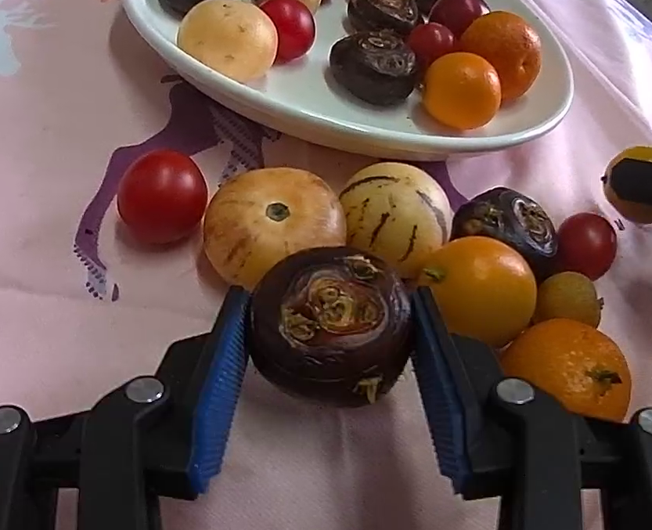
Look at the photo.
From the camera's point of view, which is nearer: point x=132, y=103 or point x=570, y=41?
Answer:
The closer one is point x=132, y=103.
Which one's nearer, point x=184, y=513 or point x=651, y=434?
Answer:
Should be point x=651, y=434.
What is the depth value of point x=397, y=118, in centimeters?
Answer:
The depth is 21.1 cm.
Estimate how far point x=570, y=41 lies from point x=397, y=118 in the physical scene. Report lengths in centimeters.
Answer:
They're about 24.1 cm apart.
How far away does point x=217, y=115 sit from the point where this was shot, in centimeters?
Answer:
I'd say 18.8 cm.
